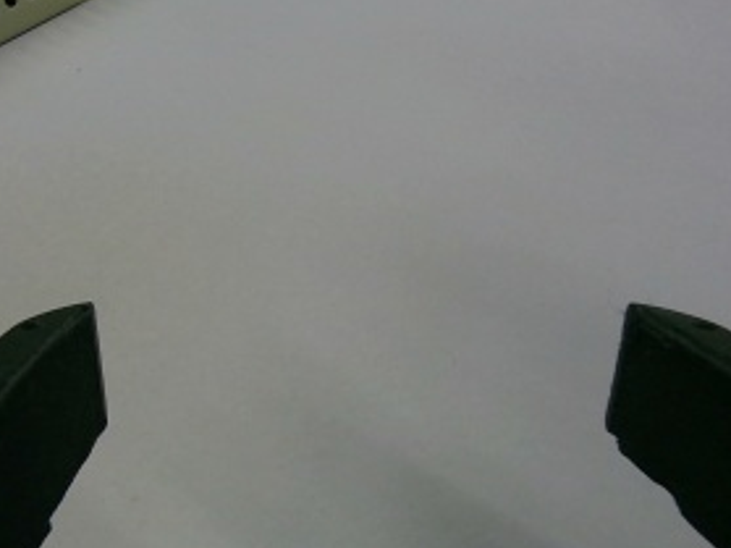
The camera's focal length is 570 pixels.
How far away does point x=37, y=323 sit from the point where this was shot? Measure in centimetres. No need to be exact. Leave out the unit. 8
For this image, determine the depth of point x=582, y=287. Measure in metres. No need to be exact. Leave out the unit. 0.19
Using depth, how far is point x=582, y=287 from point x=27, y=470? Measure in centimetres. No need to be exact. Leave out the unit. 16
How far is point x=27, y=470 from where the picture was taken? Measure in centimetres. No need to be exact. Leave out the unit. 7
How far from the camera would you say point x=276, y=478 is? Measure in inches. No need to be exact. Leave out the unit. 6
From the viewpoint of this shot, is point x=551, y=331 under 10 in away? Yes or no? yes
